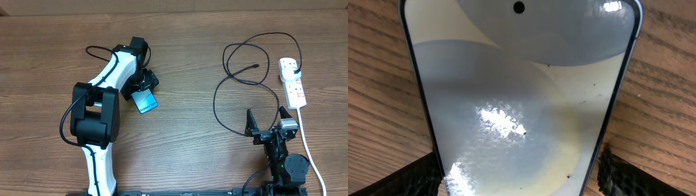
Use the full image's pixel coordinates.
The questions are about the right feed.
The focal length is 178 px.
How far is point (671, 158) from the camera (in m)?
0.094
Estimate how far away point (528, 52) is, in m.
0.066
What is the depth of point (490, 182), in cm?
9.9
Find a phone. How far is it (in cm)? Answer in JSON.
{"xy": [522, 98], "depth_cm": 7.5}
